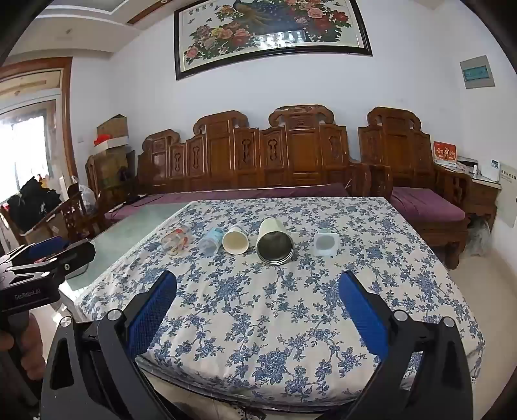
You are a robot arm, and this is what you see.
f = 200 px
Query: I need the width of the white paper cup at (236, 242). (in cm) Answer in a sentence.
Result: The real width of the white paper cup at (236, 242) is roughly 7.3 cm.
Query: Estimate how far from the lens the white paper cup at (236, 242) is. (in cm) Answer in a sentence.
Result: The range from the camera to the white paper cup at (236, 242) is 54.0 cm.
